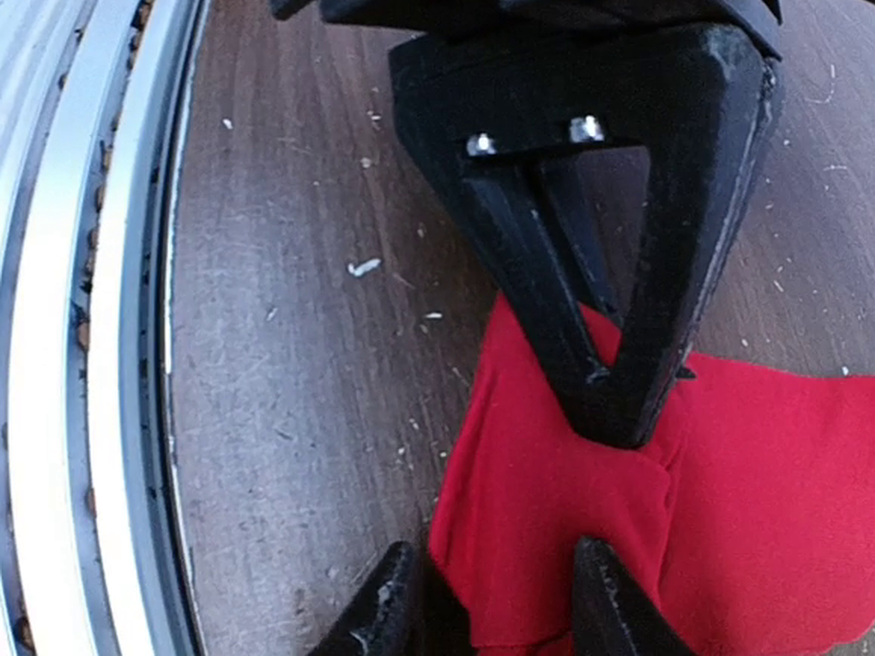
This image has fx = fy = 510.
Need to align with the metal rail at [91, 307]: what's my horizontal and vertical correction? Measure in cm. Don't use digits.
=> eleven centimetres to the left, then four centimetres up
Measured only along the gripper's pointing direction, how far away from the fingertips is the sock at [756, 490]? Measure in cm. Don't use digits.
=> two centimetres
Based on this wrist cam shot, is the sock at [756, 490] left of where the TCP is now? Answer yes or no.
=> no
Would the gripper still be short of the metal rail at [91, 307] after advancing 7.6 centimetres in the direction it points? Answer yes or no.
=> no
